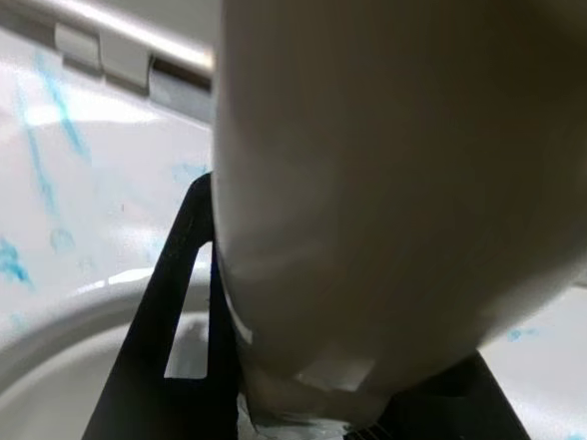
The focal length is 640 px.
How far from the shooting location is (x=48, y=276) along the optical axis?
0.767 feet

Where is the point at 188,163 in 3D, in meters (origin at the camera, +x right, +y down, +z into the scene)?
(-0.043, -0.023, 0.256)

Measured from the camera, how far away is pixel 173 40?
0.736ft

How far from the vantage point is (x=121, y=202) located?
247 mm

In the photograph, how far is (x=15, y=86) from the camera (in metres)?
0.254

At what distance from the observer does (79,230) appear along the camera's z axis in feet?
0.790

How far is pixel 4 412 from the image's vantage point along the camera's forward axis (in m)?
0.275

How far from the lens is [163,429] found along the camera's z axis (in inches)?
2.98

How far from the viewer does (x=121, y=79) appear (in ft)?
0.831

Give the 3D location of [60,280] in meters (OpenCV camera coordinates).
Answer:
(-0.088, 0.023, 0.234)

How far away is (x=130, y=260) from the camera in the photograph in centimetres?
24.1
